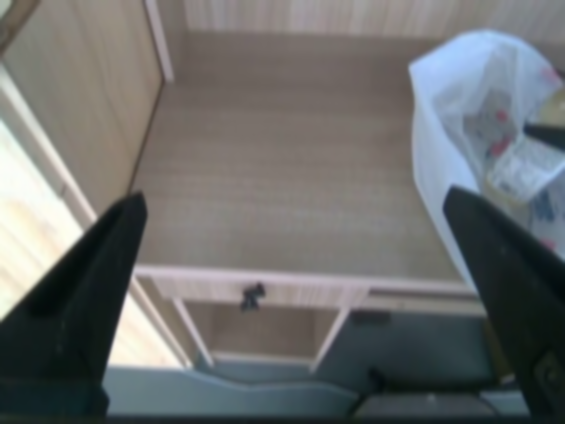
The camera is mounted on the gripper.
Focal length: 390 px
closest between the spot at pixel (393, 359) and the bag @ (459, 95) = The bag @ (459, 95).
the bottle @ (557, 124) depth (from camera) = 42.3 cm.
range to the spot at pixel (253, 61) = 66.1 cm.
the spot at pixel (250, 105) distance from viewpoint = 60.0 cm.
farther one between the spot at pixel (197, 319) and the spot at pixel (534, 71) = The spot at pixel (197, 319).
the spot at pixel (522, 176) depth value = 48.4 cm.
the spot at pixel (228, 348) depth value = 97.2 cm.
